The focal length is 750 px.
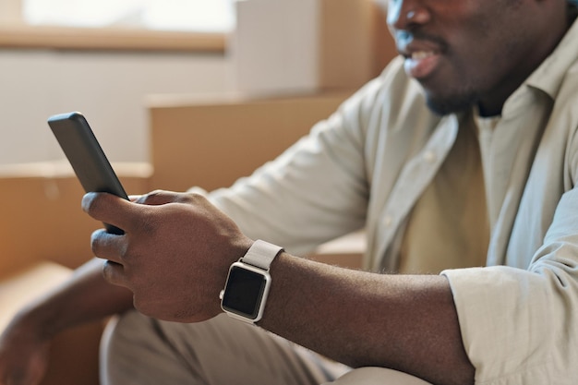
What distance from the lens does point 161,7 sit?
7.92ft

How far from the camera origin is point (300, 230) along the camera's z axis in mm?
1183

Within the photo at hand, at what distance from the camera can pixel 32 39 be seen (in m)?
2.13

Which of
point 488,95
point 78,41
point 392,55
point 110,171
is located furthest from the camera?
point 78,41

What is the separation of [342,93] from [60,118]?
92 cm

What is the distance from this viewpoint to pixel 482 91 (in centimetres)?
101

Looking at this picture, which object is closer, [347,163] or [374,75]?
[347,163]

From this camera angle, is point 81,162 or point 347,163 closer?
point 81,162

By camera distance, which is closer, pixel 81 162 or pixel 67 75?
pixel 81 162

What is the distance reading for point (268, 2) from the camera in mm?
1659

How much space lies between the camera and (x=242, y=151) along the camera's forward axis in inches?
60.6

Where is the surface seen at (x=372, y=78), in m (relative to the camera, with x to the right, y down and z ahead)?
(0.20, -0.27, 1.76)

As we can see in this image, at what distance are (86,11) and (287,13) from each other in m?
0.96

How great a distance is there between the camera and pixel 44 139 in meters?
2.17

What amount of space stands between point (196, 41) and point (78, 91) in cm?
39

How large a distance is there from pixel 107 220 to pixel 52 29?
5.28ft

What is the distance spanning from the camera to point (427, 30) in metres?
1.01

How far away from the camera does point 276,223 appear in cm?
117

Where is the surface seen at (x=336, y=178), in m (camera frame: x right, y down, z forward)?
(0.07, -0.02, 1.18)

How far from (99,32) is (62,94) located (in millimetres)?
211

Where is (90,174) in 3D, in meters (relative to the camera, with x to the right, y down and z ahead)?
(-0.20, -0.02, 0.76)

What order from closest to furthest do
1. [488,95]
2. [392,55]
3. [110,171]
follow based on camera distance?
[110,171] → [488,95] → [392,55]

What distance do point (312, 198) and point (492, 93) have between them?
1.04 ft
